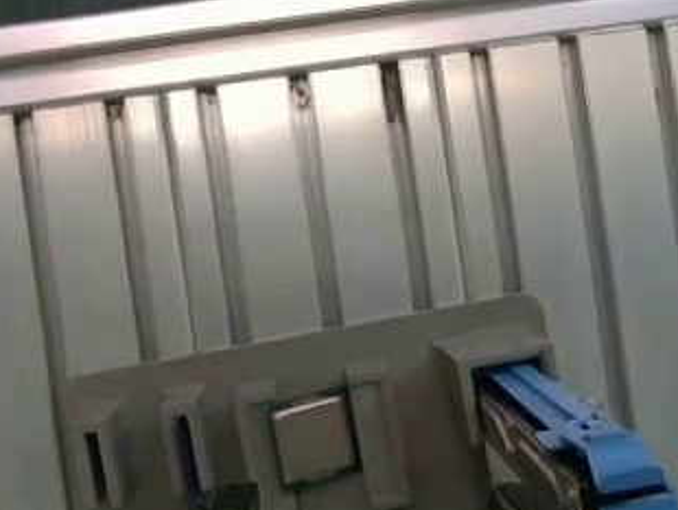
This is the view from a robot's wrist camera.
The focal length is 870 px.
[request] What would you say the width of the square silver processor is? Round it.
[reply] 3 cm
